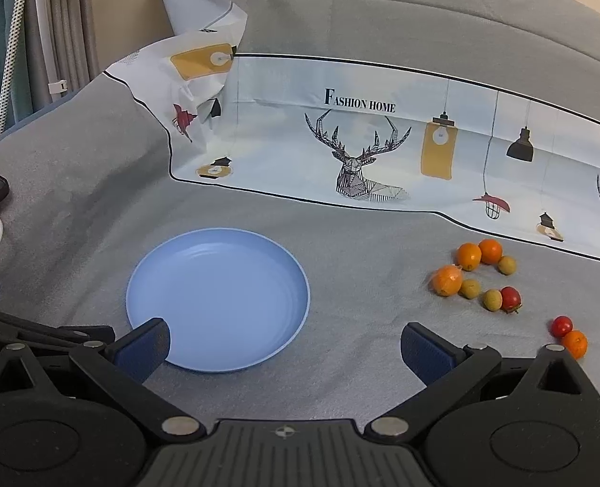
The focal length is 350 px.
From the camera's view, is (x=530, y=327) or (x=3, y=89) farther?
(x=3, y=89)

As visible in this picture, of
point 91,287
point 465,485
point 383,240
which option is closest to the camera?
point 465,485

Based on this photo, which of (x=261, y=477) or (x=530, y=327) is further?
(x=530, y=327)

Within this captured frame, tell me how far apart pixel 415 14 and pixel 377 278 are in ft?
1.494

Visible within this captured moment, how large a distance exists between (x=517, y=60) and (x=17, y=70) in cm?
107.5

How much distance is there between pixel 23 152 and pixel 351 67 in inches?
20.80

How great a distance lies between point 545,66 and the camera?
480 mm

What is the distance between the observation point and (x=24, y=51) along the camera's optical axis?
0.568 metres

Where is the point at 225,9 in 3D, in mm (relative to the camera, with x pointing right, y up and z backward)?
(-129, 418, -525)

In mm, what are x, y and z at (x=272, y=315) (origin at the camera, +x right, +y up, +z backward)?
(-29, -77, -374)

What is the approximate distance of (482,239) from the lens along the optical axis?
0.506m

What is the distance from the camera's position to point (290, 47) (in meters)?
0.570

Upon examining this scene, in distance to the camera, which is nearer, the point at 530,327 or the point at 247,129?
the point at 530,327

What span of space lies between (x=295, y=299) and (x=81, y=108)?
385mm

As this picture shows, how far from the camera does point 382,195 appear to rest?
56.9 cm

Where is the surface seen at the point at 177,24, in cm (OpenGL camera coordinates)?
(-22.6, 41.1, -54.9)

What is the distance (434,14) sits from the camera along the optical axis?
1.616 ft

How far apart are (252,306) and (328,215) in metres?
0.203

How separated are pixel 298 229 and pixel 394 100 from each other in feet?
0.997

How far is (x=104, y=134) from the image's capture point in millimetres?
407

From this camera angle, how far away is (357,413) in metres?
0.303

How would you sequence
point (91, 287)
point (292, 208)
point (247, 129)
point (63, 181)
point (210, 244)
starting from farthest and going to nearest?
point (247, 129) → point (292, 208) → point (210, 244) → point (91, 287) → point (63, 181)

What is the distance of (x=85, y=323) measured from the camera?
33.5 cm
